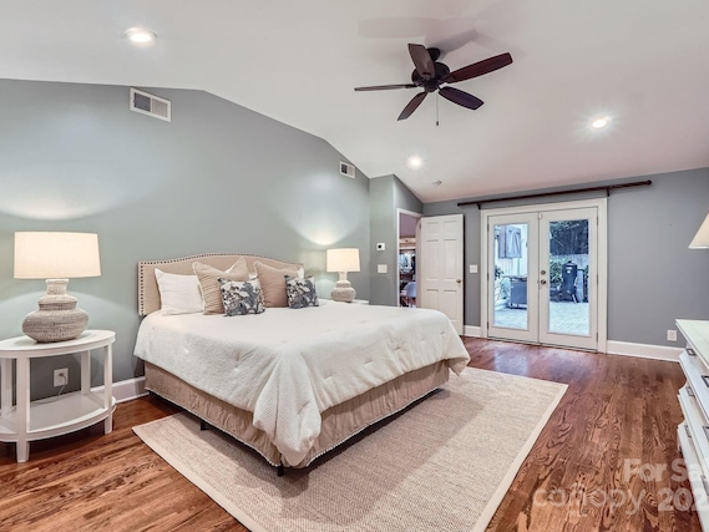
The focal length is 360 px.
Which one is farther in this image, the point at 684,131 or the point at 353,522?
the point at 684,131

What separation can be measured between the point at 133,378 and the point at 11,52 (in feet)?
8.17

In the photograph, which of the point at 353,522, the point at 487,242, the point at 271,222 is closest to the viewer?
the point at 353,522

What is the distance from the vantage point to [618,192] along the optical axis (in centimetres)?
456

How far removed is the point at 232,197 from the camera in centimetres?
386

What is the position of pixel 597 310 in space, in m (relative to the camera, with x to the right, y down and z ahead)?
(3.21, 0.59, 4.71)

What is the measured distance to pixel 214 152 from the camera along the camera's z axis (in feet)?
12.2

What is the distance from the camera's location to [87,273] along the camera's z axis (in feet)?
7.84

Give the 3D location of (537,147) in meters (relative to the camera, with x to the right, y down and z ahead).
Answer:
(2.17, -1.40, 4.22)

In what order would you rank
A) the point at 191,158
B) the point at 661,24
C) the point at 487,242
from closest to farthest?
the point at 661,24 → the point at 191,158 → the point at 487,242

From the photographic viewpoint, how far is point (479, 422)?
8.55ft

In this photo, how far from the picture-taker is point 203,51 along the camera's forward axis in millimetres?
2662

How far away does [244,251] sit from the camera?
3.99 metres

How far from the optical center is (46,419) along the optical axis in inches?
89.8

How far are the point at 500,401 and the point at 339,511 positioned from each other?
185 cm

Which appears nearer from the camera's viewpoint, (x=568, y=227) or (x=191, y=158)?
(x=191, y=158)

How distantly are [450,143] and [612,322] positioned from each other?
312 centimetres

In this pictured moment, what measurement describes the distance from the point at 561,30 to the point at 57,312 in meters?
3.96

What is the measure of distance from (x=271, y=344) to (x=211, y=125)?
2.74m

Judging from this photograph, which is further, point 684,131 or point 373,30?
point 684,131

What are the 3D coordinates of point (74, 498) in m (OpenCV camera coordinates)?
(-1.40, 1.16, 1.78)

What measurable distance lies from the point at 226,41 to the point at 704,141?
468cm

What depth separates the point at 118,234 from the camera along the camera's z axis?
120 inches
